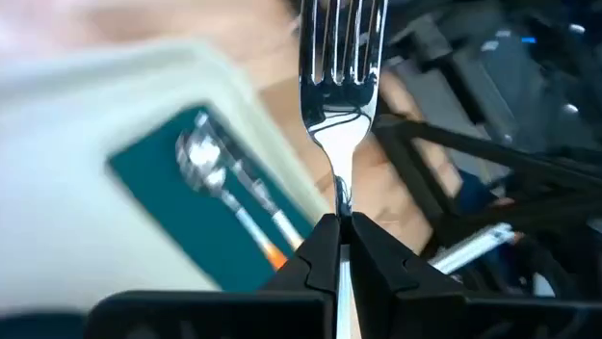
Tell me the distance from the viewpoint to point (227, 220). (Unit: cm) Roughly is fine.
Approximately 33 centimeters.
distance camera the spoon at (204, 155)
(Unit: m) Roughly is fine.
0.34 meters.
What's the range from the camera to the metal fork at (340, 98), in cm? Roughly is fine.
Depth: 11 centimeters.
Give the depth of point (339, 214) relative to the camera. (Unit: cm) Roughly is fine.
Close to 10 centimeters.
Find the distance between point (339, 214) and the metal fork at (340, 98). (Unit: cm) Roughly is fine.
~4 centimeters
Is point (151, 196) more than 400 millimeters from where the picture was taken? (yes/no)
no
